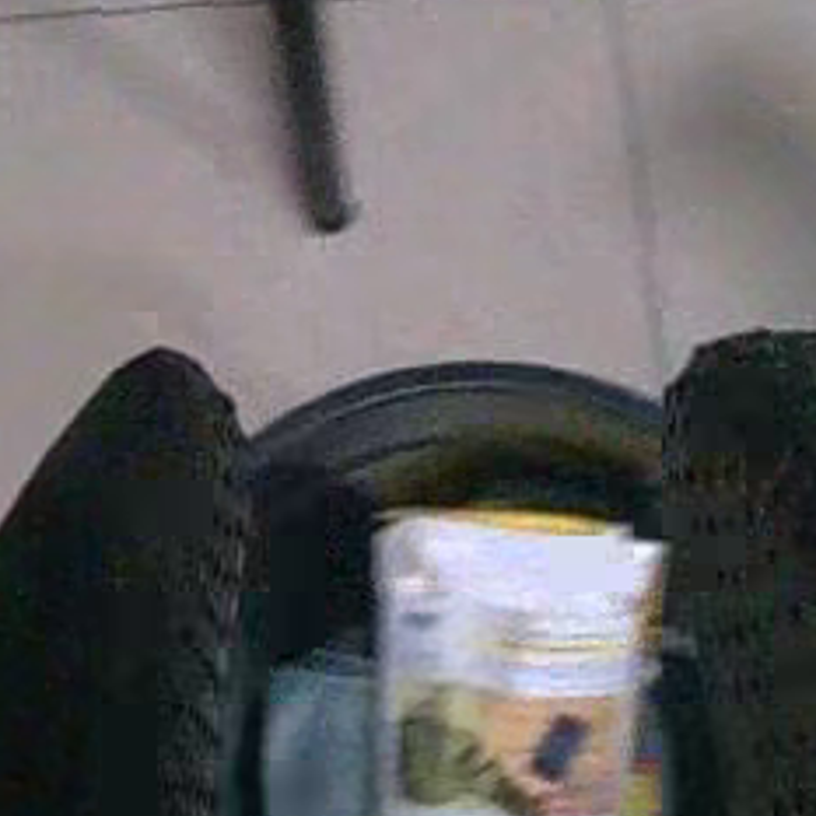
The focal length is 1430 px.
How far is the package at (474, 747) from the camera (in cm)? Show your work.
Physical span ≈ 9.8 cm
Edge pixels: (379, 739), (627, 761)
Apparent span = √((627 - 379)² + (761 - 739)²) = 249 px
Depth = focal length × physical span / apparent span = 1430 × 9.8 / 249 = 56.3 cm
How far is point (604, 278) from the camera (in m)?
0.789
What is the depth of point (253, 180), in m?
0.836
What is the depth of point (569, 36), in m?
0.857
